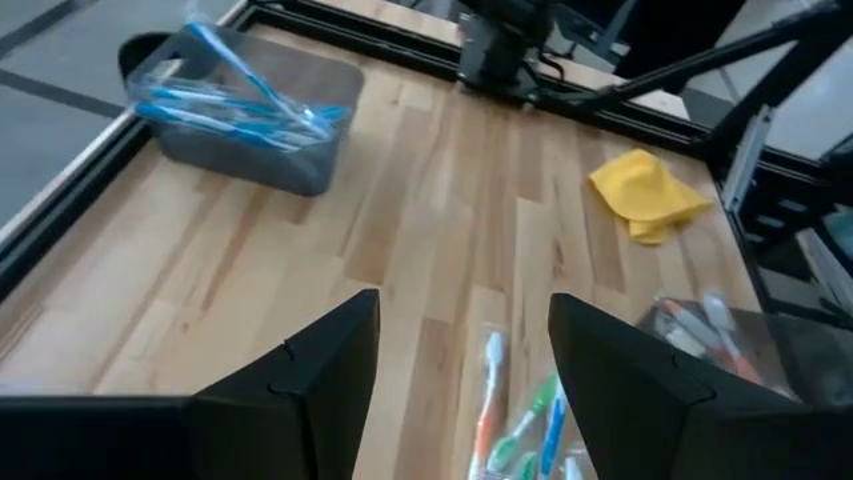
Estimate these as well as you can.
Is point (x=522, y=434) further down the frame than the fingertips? yes
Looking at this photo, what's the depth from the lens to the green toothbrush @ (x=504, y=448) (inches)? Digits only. 13.6
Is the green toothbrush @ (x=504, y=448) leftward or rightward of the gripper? right
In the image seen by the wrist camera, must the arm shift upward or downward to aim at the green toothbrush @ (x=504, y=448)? down
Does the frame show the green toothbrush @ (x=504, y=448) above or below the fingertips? below
